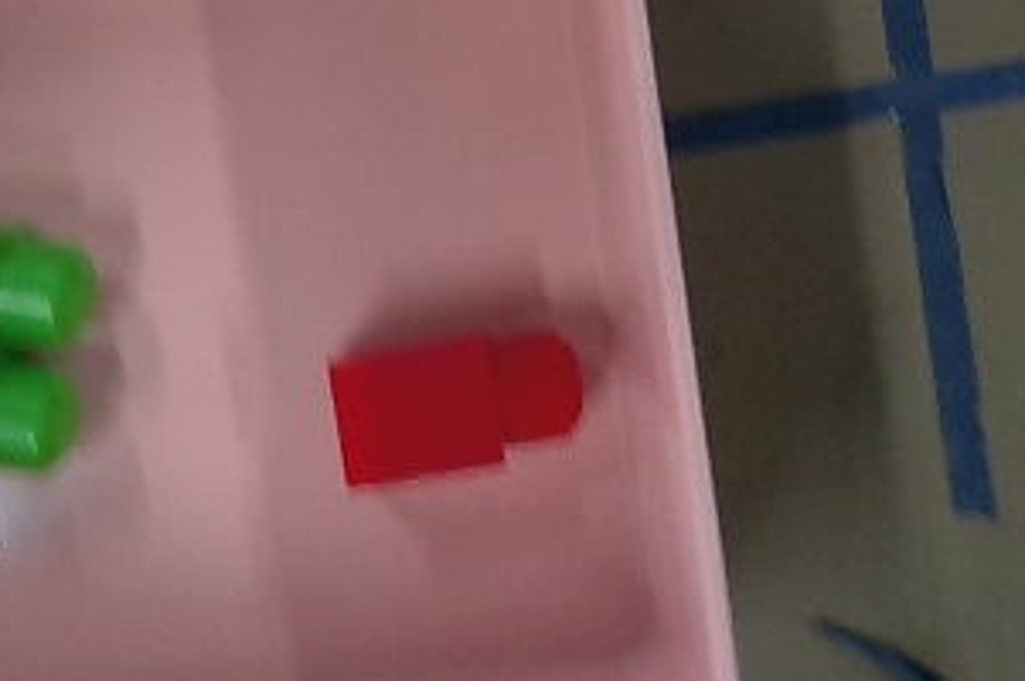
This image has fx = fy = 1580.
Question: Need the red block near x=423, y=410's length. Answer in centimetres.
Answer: 5.9 centimetres

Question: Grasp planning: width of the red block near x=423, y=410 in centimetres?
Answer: 2.9 centimetres

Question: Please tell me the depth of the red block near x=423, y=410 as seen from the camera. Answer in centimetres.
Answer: 36.9 centimetres

